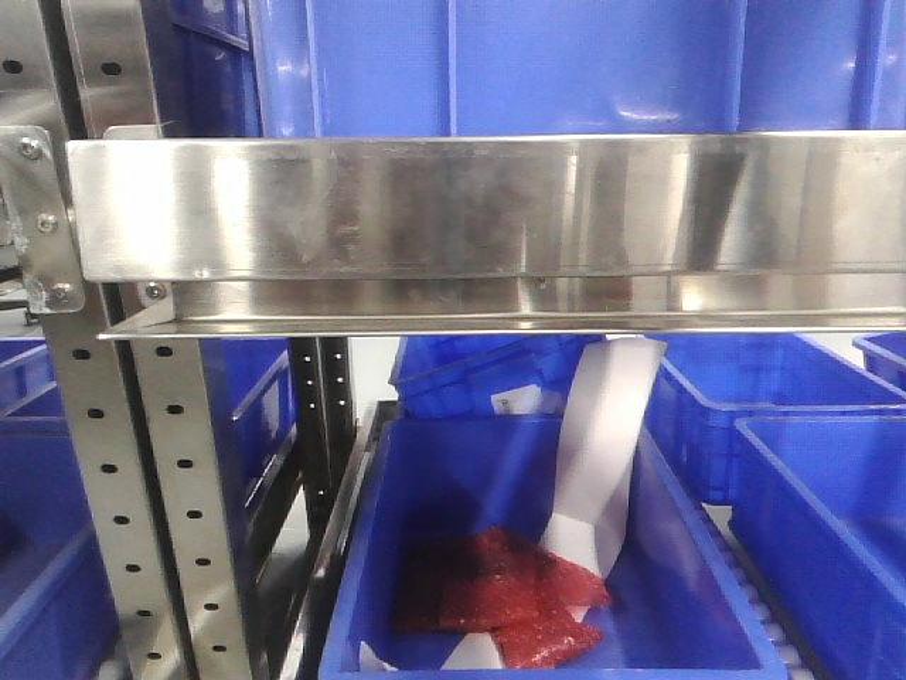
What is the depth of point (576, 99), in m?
0.345
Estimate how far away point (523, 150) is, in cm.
33.8
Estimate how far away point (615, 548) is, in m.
0.927
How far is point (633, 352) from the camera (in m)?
0.941
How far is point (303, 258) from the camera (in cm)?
35.0
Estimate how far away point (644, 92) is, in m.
0.346
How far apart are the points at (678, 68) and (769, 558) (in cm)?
74.3
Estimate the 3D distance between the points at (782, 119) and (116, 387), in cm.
47.5
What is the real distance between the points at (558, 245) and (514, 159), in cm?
4.8
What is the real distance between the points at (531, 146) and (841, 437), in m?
0.848
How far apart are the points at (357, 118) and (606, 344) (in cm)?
67.5
